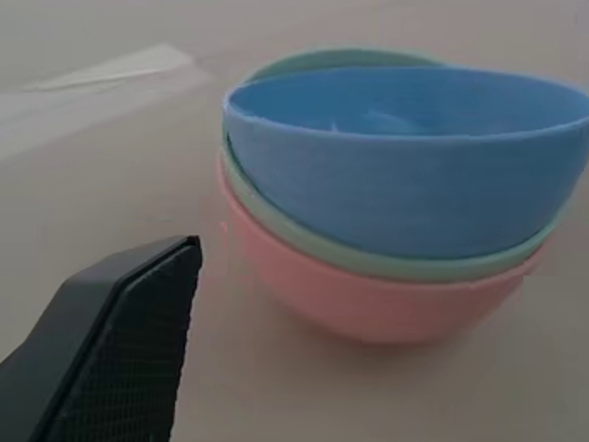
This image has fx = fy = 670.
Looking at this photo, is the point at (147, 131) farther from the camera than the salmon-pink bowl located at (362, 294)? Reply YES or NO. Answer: YES
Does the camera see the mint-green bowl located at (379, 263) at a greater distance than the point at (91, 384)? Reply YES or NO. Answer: YES
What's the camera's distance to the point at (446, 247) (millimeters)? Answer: 195 mm
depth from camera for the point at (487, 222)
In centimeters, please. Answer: 19.2 cm
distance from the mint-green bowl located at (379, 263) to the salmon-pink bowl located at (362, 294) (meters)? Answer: 0.014 m
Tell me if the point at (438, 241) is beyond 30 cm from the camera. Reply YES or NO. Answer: NO
